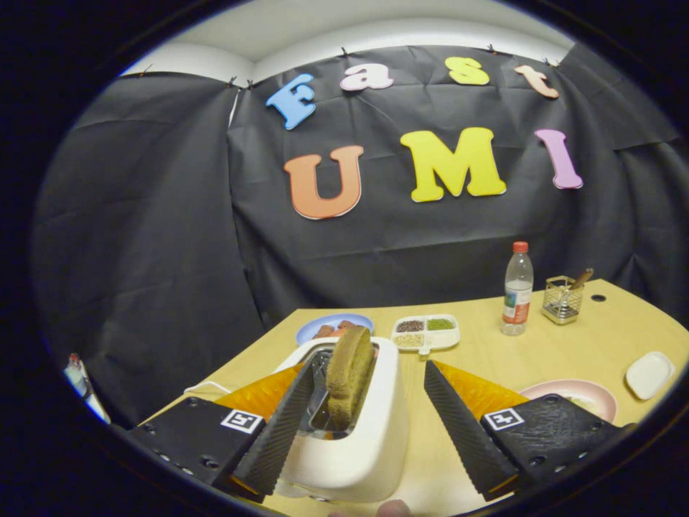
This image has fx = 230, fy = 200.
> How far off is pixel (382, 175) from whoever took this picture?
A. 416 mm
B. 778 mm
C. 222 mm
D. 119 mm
B
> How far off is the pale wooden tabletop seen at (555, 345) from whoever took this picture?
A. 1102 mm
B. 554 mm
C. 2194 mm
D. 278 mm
D
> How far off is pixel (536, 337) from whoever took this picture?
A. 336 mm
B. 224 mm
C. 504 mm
A
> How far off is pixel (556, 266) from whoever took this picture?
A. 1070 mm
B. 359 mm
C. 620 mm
C
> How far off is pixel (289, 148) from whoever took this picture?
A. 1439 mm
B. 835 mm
B
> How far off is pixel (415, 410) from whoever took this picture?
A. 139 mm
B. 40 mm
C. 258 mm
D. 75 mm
C
